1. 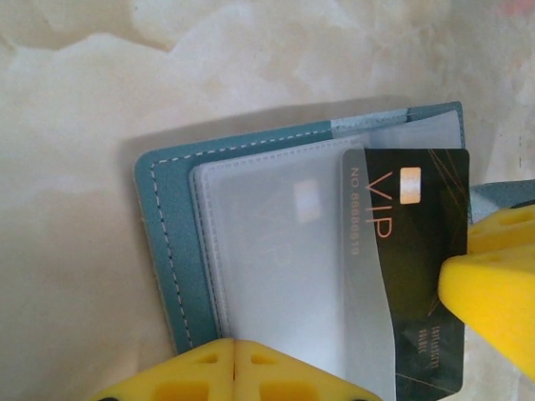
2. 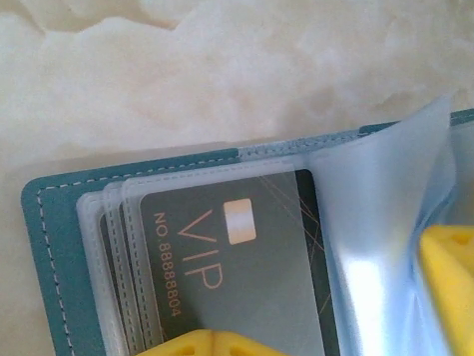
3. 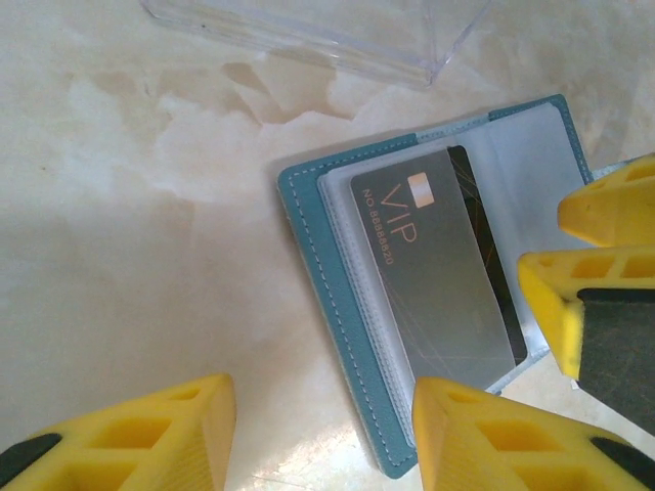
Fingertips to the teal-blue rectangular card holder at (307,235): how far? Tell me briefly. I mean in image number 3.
Roughly 0.048 meters.

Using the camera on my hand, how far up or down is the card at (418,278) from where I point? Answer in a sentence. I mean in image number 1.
You need 0.005 meters up.

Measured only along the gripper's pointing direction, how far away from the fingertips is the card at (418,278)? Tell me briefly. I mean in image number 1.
Estimated 0.029 meters.

